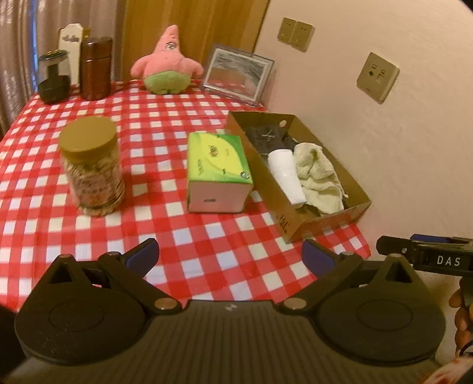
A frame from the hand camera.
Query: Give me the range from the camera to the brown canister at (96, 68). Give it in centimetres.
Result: The depth is 50.0 centimetres.
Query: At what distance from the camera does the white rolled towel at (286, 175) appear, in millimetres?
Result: Depth: 414 millimetres.
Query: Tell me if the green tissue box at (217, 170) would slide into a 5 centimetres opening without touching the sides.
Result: No.
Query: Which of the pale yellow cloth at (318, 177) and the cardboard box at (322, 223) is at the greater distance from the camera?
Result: The pale yellow cloth lies farther out.
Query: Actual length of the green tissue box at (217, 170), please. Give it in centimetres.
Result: close to 15.3 centimetres
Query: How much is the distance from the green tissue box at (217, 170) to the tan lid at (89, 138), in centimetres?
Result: About 19.7 centimetres apart.
